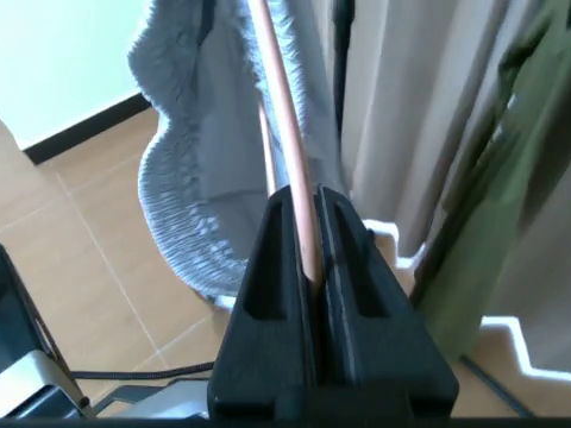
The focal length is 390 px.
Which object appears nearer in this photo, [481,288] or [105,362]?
[481,288]

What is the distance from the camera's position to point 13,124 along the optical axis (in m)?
1.53

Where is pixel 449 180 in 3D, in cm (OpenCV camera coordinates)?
(37.2, -7.7, 88.6)

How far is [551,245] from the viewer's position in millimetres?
807

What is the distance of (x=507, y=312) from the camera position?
3.505 ft

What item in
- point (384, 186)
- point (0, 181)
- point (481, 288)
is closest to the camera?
point (481, 288)

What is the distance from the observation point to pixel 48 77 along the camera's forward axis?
151.0cm

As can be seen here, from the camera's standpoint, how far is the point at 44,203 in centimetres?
149.3

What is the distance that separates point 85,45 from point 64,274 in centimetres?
92.2

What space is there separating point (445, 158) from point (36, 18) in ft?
4.81

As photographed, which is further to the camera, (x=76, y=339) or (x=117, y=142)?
(x=117, y=142)

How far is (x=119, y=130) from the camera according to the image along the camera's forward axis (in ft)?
5.45

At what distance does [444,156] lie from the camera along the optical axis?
849 millimetres

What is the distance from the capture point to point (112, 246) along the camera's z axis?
4.357 ft

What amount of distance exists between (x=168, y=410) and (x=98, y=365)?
0.47 meters

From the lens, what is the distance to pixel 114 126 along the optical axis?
1.68 meters

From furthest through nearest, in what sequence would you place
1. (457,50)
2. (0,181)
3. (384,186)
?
1. (0,181)
2. (384,186)
3. (457,50)

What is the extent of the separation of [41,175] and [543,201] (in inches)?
68.30

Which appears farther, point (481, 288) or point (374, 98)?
point (374, 98)

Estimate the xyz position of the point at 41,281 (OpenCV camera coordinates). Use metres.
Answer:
(-0.836, 0.230, 1.296)

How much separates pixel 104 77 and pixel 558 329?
6.098 feet

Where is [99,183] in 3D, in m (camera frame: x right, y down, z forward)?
(-0.733, -0.119, 1.504)

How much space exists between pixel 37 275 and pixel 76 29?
95.1 cm
